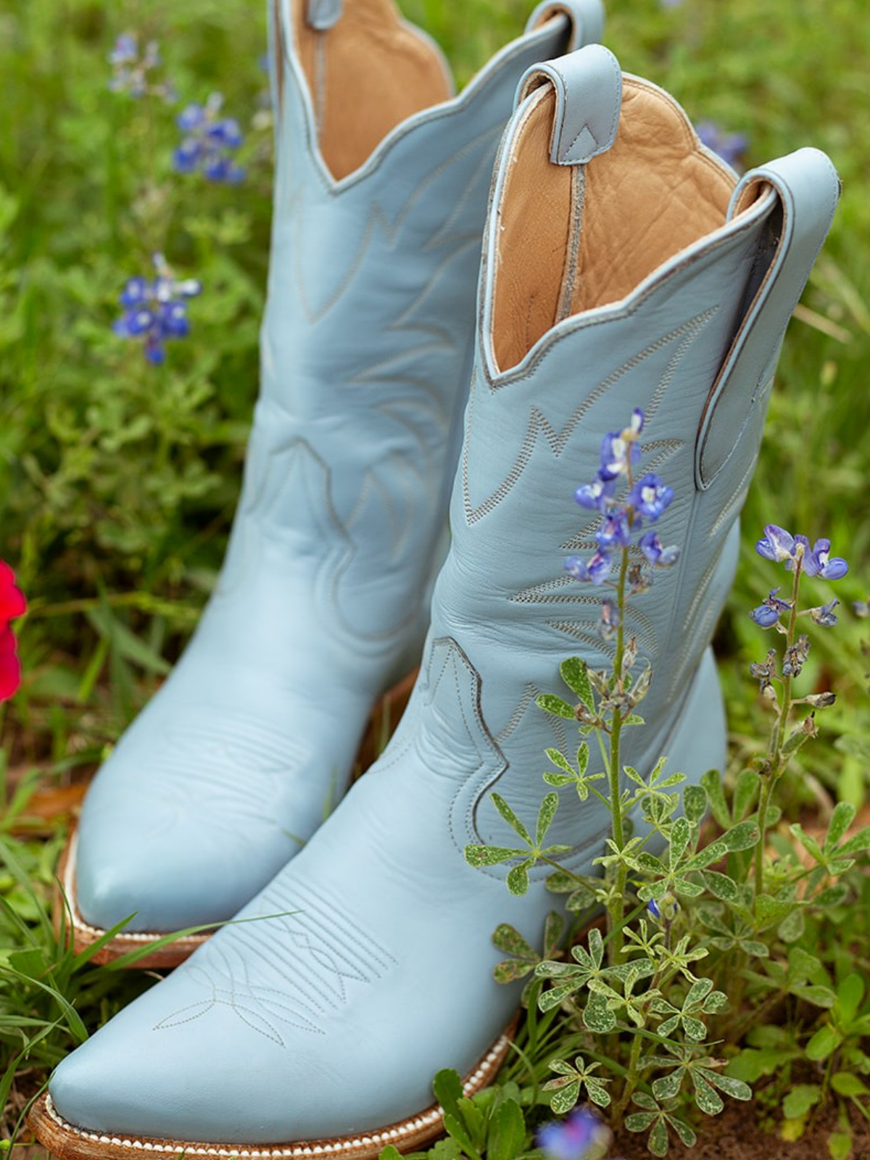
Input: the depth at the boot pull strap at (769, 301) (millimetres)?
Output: Around 626 mm.
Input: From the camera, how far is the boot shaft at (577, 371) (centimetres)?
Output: Maybe 63 cm.
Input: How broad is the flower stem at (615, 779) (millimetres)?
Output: Probably around 4 mm.
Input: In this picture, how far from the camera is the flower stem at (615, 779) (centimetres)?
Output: Looks like 65 cm.
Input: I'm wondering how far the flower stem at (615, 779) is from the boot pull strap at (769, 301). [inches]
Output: 6 in
